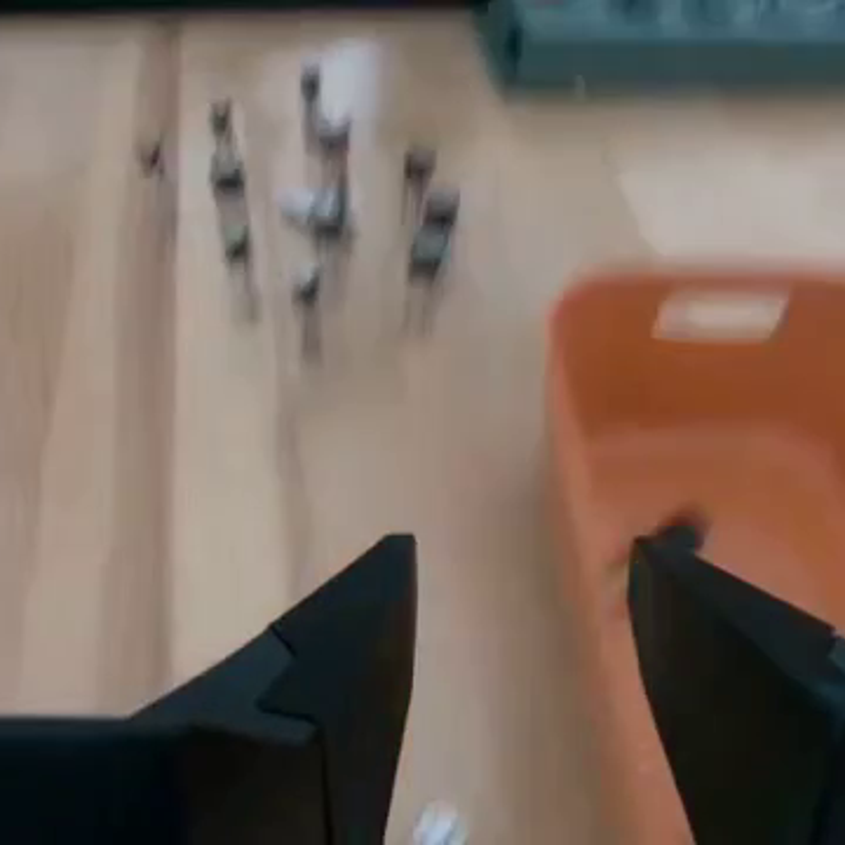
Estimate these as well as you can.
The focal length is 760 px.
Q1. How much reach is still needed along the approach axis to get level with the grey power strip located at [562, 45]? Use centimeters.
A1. 40.5 centimeters

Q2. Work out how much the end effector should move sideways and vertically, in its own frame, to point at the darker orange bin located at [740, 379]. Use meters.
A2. Right 0.100 meters and down 0.031 meters

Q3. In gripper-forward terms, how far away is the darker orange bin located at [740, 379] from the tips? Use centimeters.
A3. 18.8 centimeters

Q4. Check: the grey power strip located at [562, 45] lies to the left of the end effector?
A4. No

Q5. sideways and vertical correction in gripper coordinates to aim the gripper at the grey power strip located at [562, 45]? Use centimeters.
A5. Right 5.2 centimeters and up 11.0 centimeters

